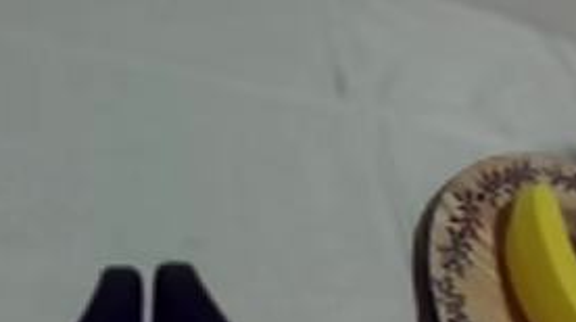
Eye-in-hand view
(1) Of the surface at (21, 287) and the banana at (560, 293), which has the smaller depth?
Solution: Between the banana at (560, 293) and the surface at (21, 287), the nearer to the camera turns out to be the surface at (21, 287).
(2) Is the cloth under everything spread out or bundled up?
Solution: The cloth is spread out over the surface.
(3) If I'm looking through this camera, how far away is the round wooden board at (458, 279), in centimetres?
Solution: The picture puts the round wooden board at (458, 279) at a depth of 43.9 cm.
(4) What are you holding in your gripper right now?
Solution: I'm not holding anything; nothing is visible between my fingers.
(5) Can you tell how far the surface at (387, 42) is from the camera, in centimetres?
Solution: Relative to the camera, the surface at (387, 42) sits at a depth of 62.9 cm.
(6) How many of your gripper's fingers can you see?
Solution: Two fingers
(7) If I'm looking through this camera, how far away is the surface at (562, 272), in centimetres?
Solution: From where the picture was taken, the surface at (562, 272) is about 43.2 cm away.
